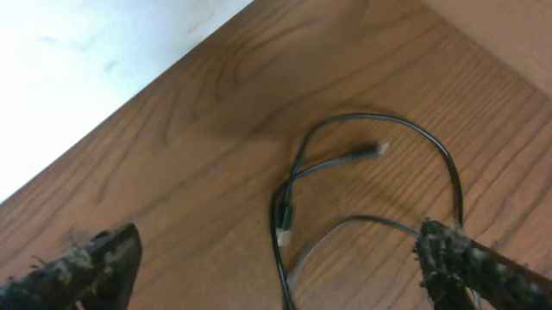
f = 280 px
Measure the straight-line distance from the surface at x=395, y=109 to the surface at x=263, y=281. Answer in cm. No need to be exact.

18cm

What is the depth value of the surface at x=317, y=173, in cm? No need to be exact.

24cm

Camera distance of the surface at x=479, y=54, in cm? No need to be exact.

25cm

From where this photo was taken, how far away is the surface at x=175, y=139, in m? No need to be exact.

0.26m

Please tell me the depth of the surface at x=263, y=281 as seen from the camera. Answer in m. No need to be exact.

0.22m

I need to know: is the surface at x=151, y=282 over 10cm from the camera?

yes

